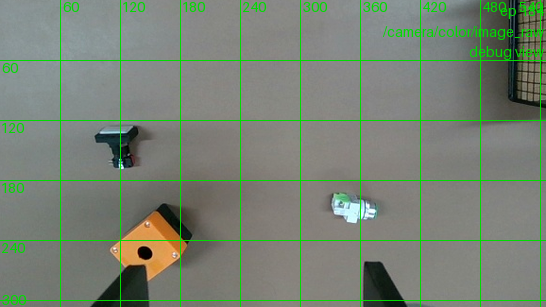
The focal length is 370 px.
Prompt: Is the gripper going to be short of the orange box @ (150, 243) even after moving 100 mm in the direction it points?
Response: yes

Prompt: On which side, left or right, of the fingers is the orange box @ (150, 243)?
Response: The lateral correction needed for the orange box @ (150, 243) is to the left.

